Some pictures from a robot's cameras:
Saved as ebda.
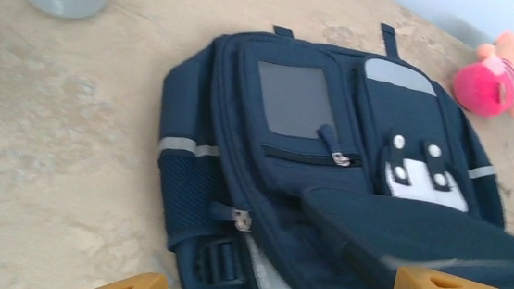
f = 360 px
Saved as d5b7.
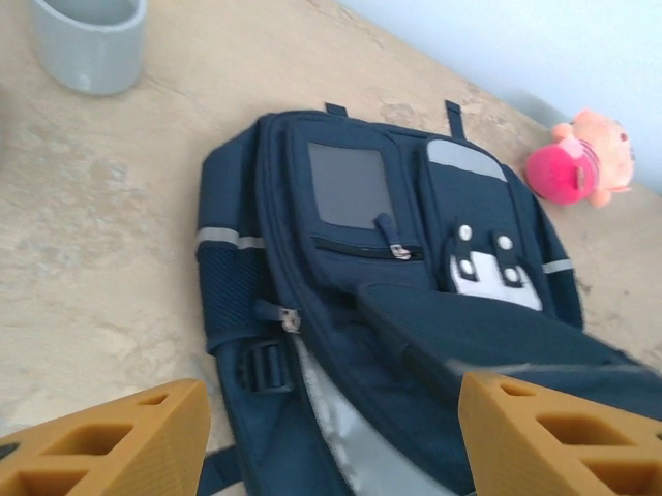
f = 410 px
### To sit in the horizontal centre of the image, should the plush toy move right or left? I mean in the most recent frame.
left

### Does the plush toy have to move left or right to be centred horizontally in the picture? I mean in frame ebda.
left

